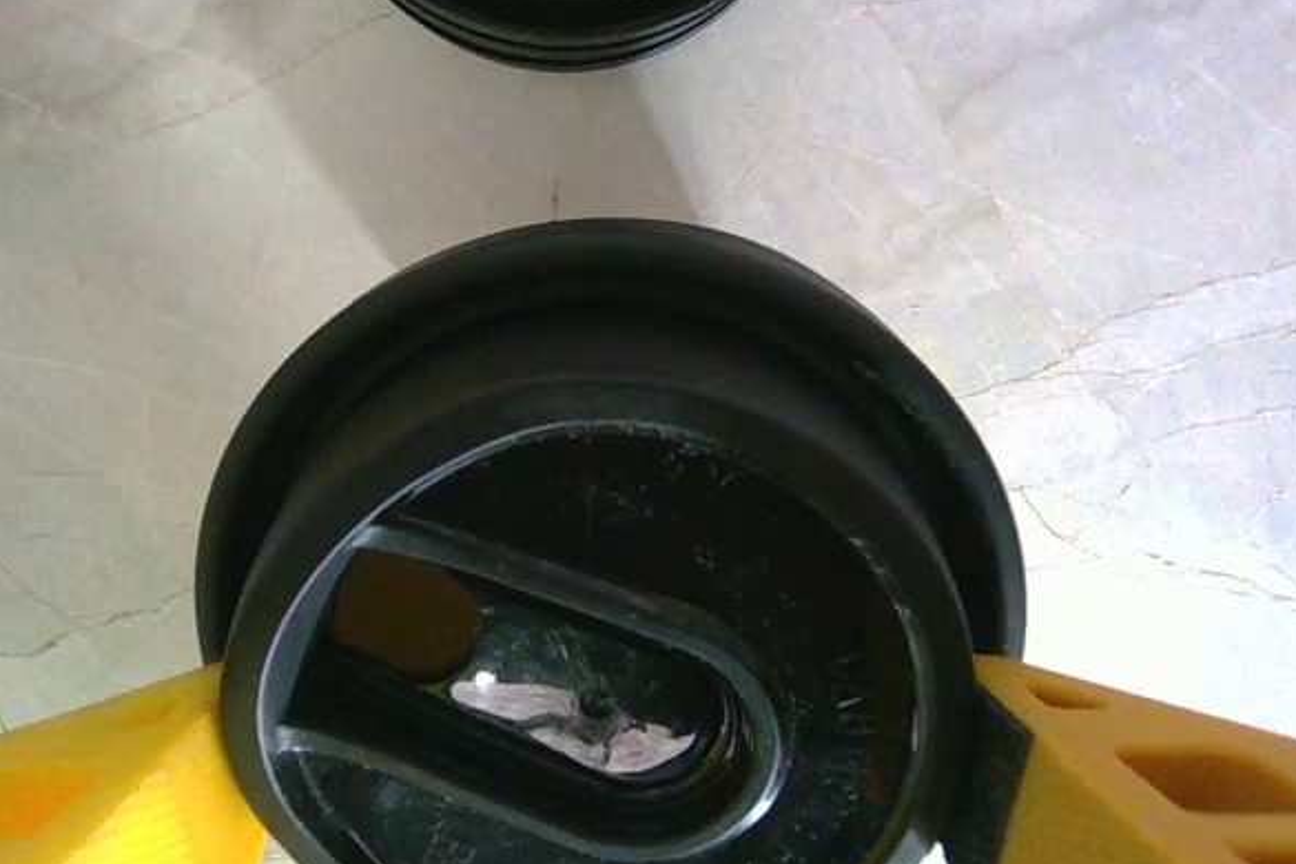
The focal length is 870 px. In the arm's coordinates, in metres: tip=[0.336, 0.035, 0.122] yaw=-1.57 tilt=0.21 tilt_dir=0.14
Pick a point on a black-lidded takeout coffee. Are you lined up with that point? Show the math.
Black-lidded takeout coffee: at (601, 512)
Going straight down, the gripper lands at: (604, 710)
Offset right in the image ~ 0.001 m
Offset up in the image ~ 0.026 m
Image right, in the arm's axes = (cos(yaw), sin(yaw)) = (cos(-1.57), sin(-1.57)) = (0.001, -1.000)
Image up, in the arm's axes = (-sin(yaw), cos(yaw)) = (1.000, 0.001)
Move = offset right * image right + offset up * image up = 0.001 * (0.001, -1.000) + 0.026 * (1.000, 0.001) = (0.026, -0.001) m
Goal = tip + move = (0.336, 0.035) + (0.026, -0.001) = (0.362, 0.034) m
Distance to move = sqrt(0.026**2 + (-0.001)**2) = 0.026 m
Lined up (within 0.02 m)? 0.026 >= 0.02, so no
